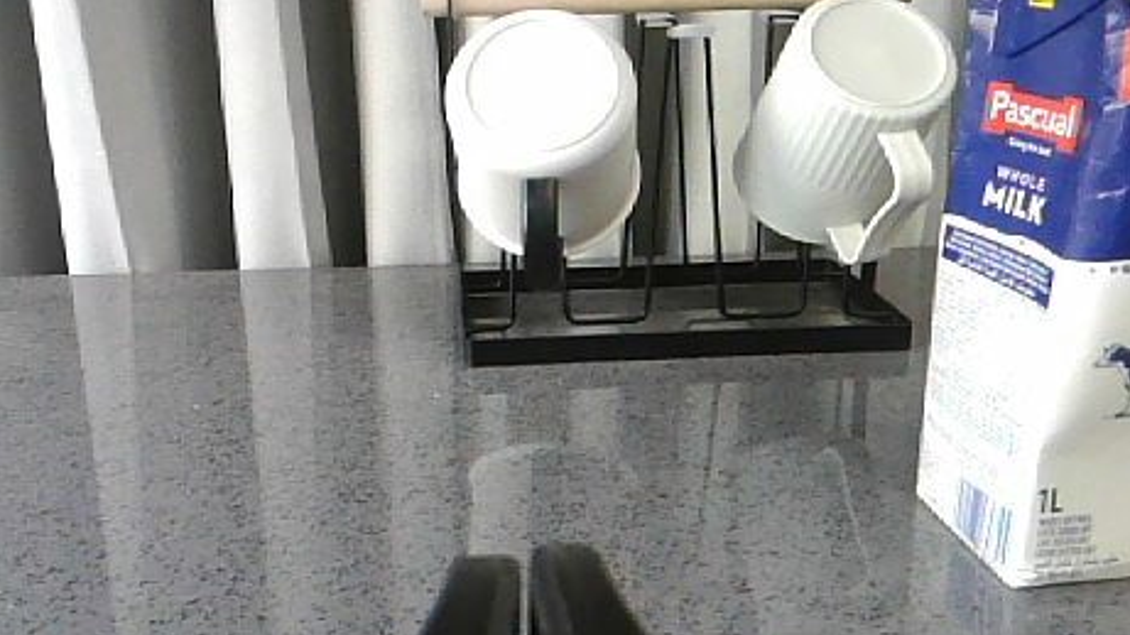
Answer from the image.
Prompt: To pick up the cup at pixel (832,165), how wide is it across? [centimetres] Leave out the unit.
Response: 8.2

